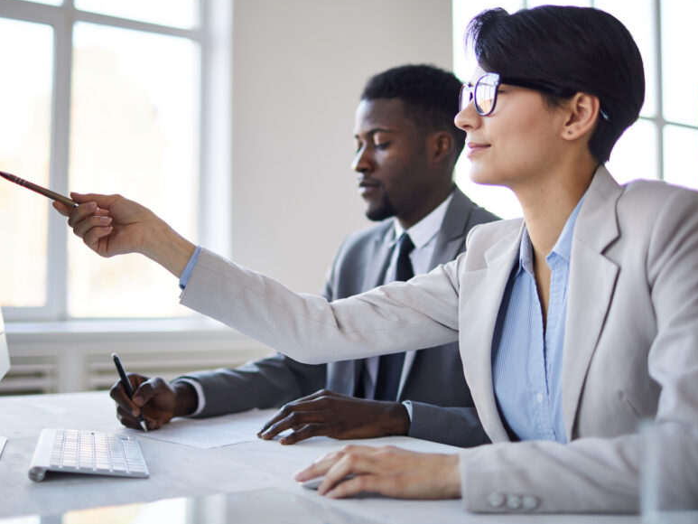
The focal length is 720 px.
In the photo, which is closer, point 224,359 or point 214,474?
point 214,474

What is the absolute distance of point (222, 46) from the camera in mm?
4002

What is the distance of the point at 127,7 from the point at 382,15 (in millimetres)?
1502

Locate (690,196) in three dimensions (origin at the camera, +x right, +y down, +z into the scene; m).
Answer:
(0.49, -0.10, 1.07)

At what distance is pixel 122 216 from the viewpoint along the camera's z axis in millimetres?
1350

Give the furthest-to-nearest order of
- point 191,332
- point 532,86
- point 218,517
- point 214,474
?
point 191,332 > point 532,86 > point 214,474 > point 218,517

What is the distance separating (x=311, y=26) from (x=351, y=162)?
0.81 m

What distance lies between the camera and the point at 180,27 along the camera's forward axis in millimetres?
4085

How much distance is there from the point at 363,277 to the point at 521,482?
4.42 feet

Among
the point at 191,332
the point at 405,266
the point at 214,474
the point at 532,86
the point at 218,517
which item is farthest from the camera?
the point at 191,332

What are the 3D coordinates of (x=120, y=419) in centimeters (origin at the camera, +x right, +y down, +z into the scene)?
(-44, 31, 140)

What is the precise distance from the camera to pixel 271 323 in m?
1.39

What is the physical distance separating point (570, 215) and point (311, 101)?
9.93 ft

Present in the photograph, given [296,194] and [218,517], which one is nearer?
[218,517]

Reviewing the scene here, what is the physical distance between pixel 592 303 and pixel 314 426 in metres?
0.52

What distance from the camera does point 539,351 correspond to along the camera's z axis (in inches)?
47.7

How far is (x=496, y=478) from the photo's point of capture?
0.84 meters

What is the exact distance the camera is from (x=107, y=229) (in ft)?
4.32

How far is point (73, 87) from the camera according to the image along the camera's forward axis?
377 centimetres

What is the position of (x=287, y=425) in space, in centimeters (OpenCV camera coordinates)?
(-11, 29, 129)

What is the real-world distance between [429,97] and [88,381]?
2.14m

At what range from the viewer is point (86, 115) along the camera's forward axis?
381 cm

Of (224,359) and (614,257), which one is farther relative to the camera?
(224,359)
